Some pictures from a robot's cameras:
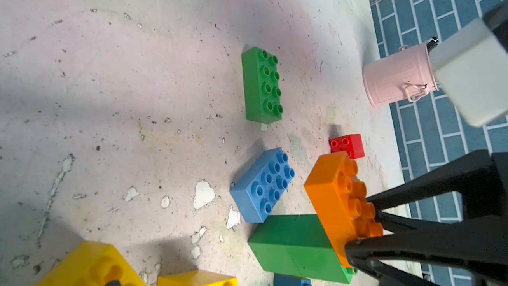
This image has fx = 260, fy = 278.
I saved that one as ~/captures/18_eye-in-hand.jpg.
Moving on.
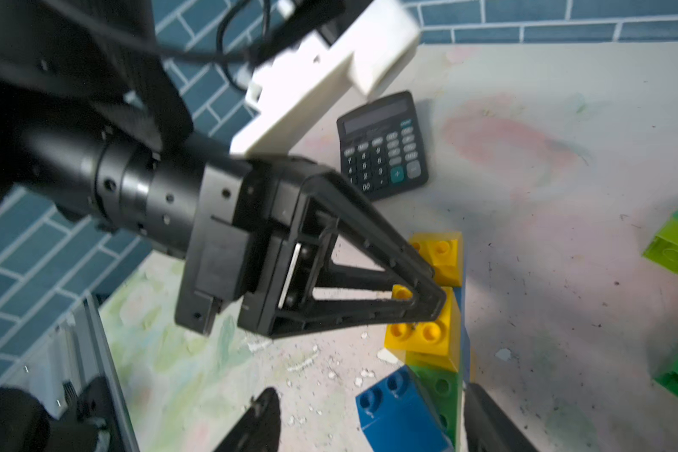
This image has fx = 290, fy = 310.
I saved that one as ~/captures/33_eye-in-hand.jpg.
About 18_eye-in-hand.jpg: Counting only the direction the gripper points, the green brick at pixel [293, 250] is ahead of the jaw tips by 74mm.
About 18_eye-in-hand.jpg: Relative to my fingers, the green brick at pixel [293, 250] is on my right.
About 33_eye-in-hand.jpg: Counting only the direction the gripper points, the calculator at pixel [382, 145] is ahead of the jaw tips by 353mm.
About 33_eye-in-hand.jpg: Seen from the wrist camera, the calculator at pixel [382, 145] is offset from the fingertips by 23mm right.
